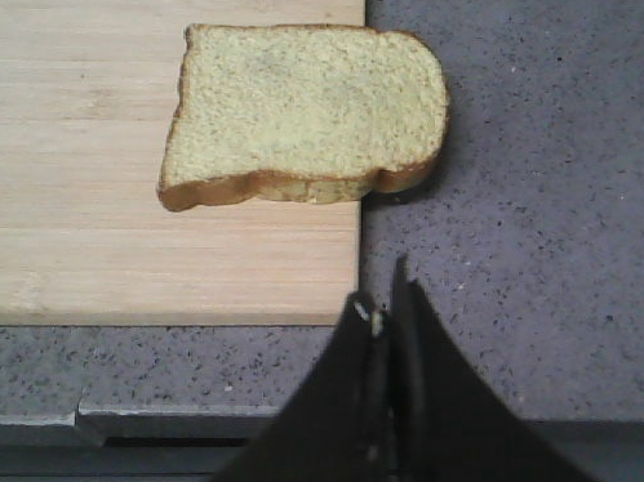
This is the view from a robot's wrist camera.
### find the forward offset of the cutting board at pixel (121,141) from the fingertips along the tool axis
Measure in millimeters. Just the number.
215

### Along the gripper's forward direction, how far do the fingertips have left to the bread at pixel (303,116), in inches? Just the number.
8.3

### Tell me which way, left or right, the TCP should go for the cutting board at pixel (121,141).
left

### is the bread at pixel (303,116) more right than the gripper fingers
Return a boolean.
False

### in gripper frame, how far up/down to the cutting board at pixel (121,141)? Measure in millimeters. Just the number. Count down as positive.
34

